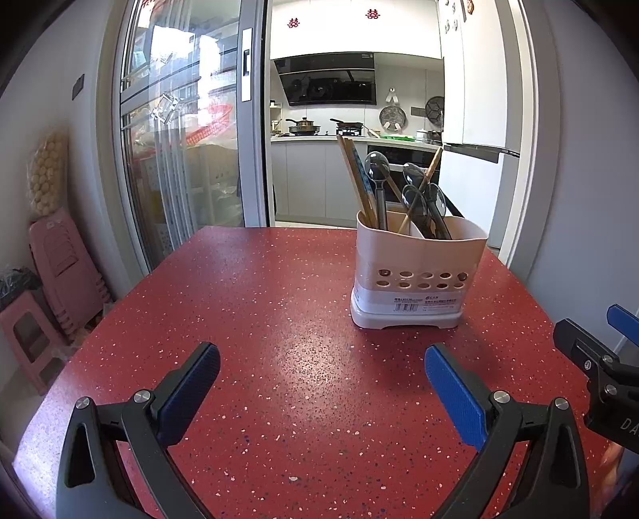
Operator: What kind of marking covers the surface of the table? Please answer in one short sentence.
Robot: The surface of the table is covered with small speckles.
Operator: Compute the depth of the spot near (353, 175) in camera coordinates. No need to be exact.
Robot: Estimated at 0.29 metres.
Operator: I'd like to know which is nearer the camera: the spot near (427, 179) or the surface at (342, 483).
Robot: The surface at (342, 483) is closer to the camera.
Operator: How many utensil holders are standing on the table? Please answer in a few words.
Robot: One utensil holder.
Operator: From where this photo was taken, how far away is the utensil caddy near (419, 275)? No need to be exact.
Robot: Depth: 0.26 metres.
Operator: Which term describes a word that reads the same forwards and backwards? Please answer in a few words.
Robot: A palindrome.
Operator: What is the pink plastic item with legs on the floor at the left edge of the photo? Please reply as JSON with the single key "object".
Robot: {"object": "stool"}
Operator: Next: the surface at (377, 129) or the red table near (255, 303), which is closer to the camera?
Robot: The red table near (255, 303) is in front.
